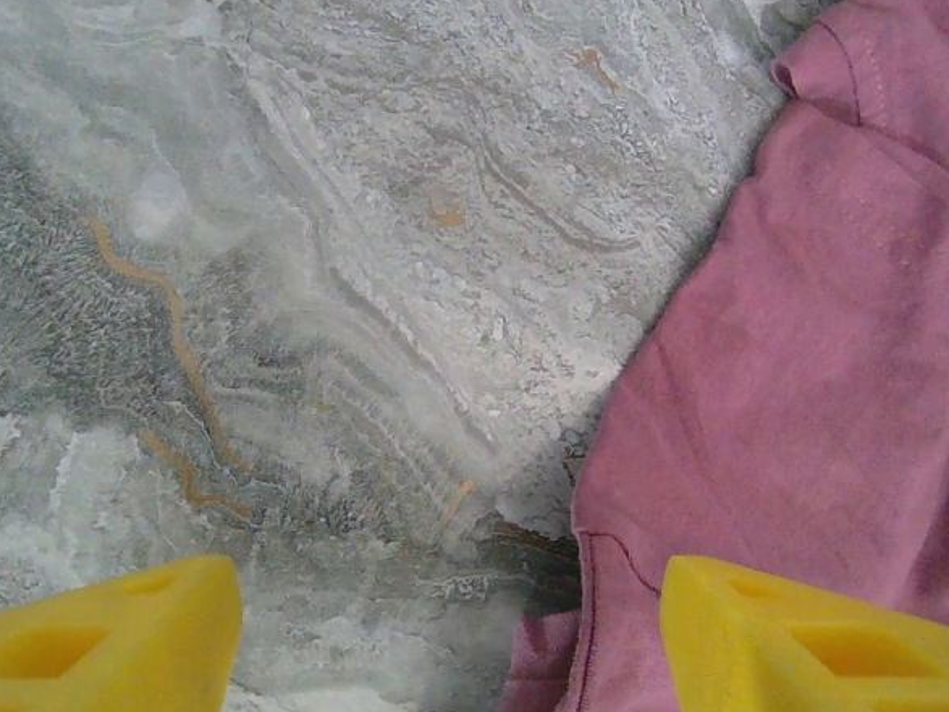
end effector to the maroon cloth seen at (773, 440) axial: 76 mm
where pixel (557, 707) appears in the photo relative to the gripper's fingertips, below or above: Below
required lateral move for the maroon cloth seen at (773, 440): Right
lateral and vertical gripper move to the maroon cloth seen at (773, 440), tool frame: 88 mm right, 23 mm down
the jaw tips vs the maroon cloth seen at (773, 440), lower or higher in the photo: Lower
